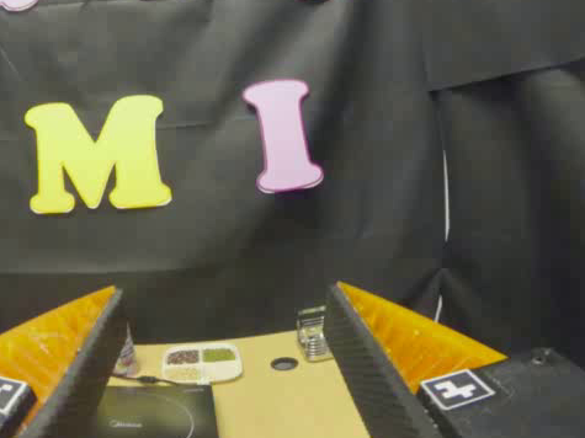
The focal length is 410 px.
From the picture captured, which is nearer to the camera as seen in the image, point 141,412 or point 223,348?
point 141,412

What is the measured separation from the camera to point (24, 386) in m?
0.072

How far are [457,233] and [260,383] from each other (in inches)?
26.04

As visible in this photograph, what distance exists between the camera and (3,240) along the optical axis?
2.675 ft

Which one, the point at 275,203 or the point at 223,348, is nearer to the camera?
the point at 223,348

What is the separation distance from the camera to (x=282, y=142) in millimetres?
951

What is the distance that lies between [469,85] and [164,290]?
0.954 metres

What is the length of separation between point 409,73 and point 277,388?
922mm

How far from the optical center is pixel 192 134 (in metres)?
0.926

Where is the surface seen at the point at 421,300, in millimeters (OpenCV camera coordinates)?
(384, 286, 1109)

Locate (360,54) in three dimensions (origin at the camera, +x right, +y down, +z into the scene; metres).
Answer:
(0.198, -0.487, 0.973)

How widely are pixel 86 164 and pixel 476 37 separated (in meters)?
1.030

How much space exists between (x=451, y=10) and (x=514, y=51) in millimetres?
244

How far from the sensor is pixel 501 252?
0.881 meters

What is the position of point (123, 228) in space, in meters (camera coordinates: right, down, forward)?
(-0.408, 0.038, 0.912)

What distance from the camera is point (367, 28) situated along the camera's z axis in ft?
3.168

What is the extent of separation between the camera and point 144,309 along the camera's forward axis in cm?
94.4

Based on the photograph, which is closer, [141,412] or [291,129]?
[141,412]

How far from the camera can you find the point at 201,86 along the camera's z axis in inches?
35.95

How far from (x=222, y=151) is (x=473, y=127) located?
2.088 ft

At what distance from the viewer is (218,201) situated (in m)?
0.951
